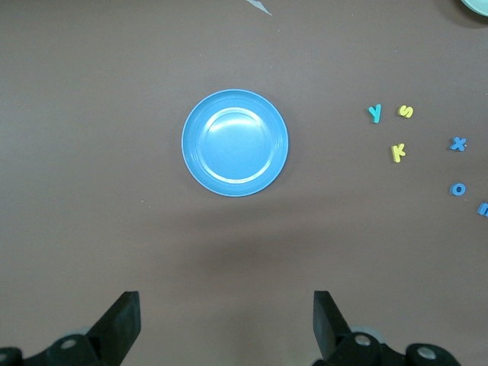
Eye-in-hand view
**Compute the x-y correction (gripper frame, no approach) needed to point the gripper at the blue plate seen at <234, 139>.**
Move the gripper 1.3 cm left and 11.6 cm up.

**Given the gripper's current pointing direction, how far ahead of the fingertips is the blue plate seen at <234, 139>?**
Around 40.8 cm forward.

